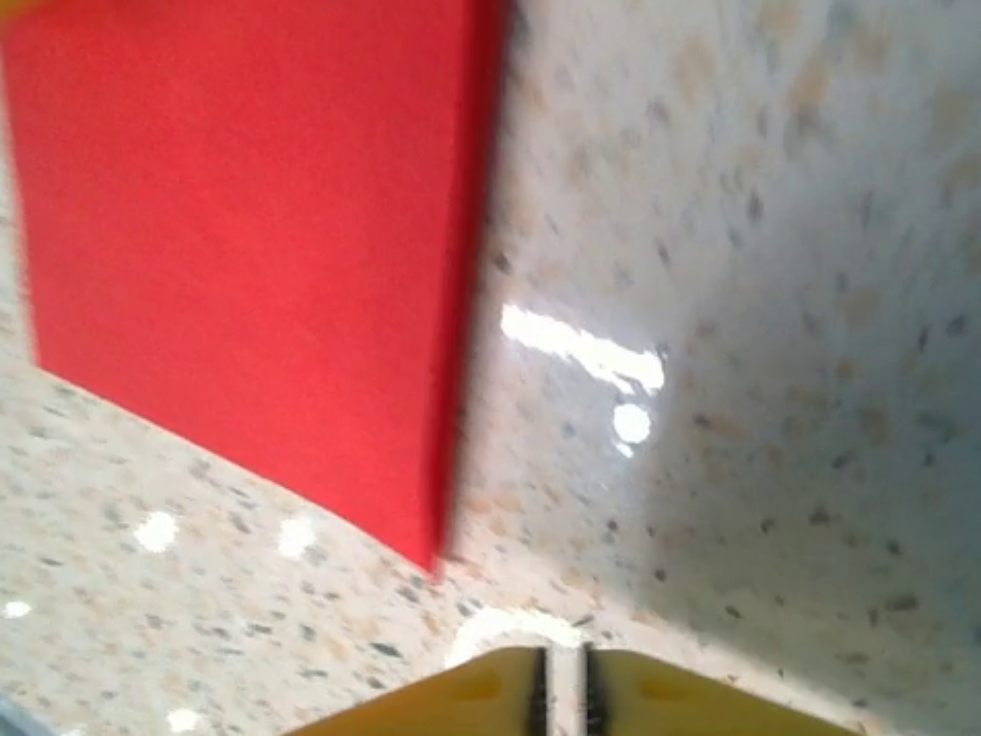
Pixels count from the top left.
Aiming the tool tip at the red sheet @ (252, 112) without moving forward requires four centimetres left and six centimetres up.
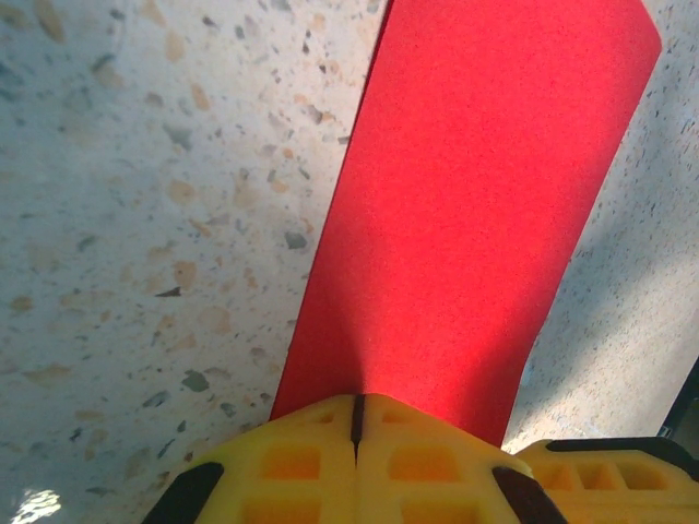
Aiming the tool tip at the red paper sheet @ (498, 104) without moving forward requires three centimetres right and six centimetres up.
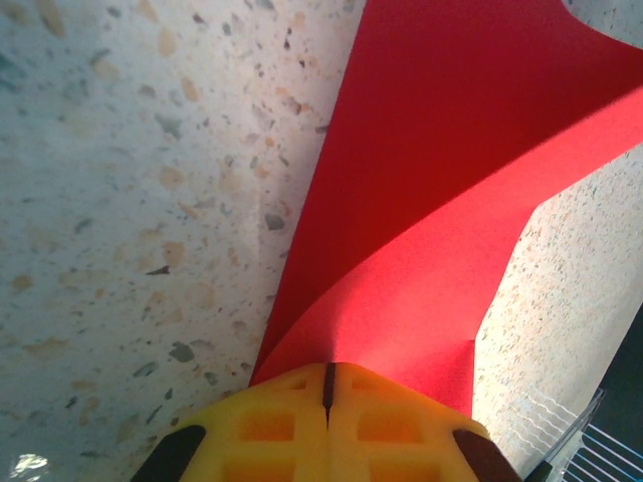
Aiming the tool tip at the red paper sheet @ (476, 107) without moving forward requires three centimetres right and six centimetres up.
